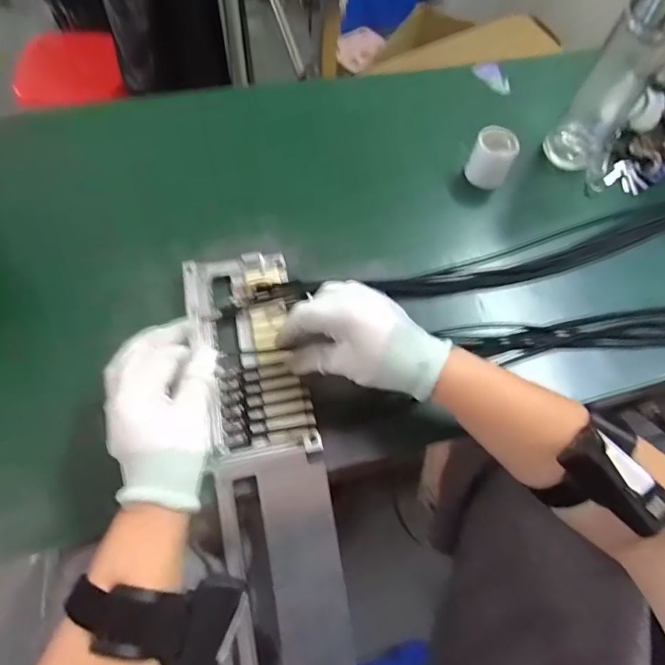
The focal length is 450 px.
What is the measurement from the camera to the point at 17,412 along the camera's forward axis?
1.796 ft

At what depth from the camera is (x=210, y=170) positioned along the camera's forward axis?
0.683m

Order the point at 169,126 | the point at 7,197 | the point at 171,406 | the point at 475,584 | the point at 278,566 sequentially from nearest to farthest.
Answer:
the point at 171,406, the point at 278,566, the point at 475,584, the point at 7,197, the point at 169,126

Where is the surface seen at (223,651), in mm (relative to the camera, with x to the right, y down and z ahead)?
(-70, 205, 301)

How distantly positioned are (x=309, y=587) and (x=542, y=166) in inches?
21.39

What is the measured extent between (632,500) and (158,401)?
1.059 feet

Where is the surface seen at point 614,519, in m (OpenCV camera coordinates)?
(0.190, 0.126, 0.311)

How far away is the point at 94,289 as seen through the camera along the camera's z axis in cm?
63.7

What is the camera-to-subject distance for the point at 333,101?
625 millimetres

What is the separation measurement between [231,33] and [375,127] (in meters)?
0.425

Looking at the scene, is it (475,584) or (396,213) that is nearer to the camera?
(475,584)

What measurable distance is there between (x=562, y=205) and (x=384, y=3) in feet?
5.459

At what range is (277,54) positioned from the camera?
1.883m

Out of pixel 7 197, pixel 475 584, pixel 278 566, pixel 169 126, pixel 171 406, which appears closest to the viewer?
pixel 171 406

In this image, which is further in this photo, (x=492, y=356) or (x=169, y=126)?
(x=169, y=126)

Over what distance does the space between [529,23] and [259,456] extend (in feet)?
4.480

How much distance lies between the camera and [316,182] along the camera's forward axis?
2.206 ft

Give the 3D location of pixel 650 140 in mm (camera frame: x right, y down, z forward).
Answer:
(418, -254, 581)

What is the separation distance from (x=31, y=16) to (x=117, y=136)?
72.00 inches

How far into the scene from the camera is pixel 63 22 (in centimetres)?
121.5

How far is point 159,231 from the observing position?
685mm

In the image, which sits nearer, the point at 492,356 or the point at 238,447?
the point at 238,447

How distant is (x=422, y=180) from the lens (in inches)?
23.02
